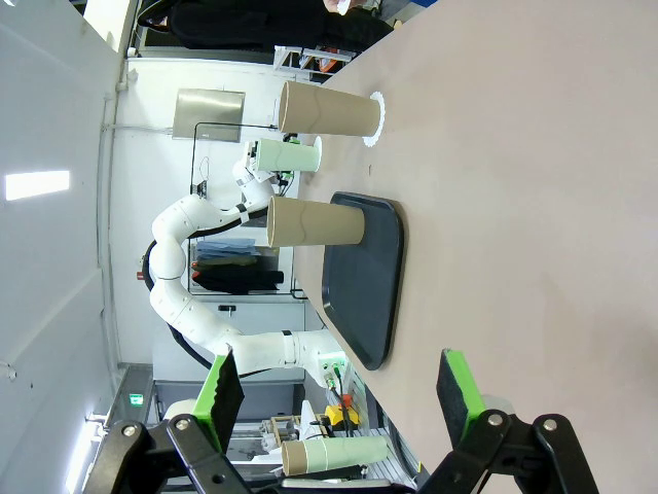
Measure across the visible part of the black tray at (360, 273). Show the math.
Real size ~ 26.3 cm
Opposite edges: (352, 350), (370, 197)
Apparent size = sqrt((370 - 352)**2 + (350 - 197)**2) = 154 px
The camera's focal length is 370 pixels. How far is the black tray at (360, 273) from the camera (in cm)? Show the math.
Depth = focal length * real size / apparent size = 370 * 26.3 / 154 = 63.2 cm
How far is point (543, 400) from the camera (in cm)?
25.3
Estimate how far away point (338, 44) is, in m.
2.203
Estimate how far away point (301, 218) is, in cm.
59.0
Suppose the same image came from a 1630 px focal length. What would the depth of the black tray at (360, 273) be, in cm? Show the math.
Depth = focal length * real size / apparent size = 1630 * 26.3 / 154 = 278.4 cm
